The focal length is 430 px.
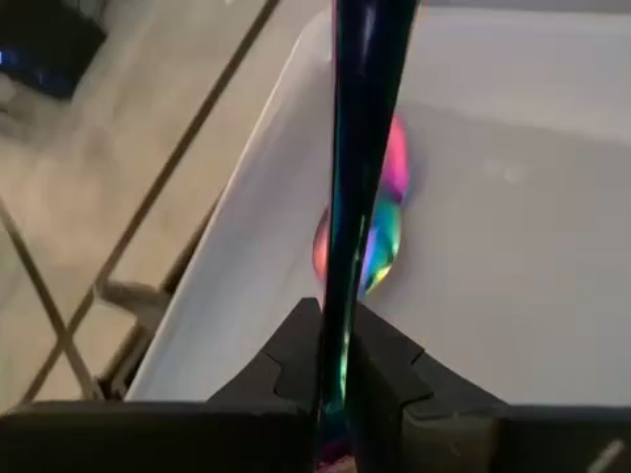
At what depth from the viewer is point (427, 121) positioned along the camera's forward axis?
0.222 metres

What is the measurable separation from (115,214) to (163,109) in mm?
498

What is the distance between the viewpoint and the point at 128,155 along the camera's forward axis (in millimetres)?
1834

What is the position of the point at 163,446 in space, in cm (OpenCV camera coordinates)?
(-1.3, 1.8, 3.5)

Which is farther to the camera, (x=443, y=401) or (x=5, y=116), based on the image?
(x=5, y=116)

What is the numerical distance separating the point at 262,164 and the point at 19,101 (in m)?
3.004

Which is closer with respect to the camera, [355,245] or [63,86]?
[355,245]

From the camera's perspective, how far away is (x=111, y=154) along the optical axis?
190.4 centimetres

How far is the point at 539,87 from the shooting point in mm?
170

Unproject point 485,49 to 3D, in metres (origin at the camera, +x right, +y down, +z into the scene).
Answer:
(0.063, -0.070, 0.164)

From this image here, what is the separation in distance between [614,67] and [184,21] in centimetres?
208.8

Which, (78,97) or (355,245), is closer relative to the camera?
(355,245)

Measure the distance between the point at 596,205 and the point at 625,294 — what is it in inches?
1.42

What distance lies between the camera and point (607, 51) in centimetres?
13.8

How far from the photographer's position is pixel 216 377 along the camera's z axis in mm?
228

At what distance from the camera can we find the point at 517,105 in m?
0.187

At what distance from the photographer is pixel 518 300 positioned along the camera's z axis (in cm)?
18.1

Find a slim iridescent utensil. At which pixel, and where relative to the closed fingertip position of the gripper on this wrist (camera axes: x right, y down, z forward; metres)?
[367,80], offset (0.004, -0.039, -0.058)
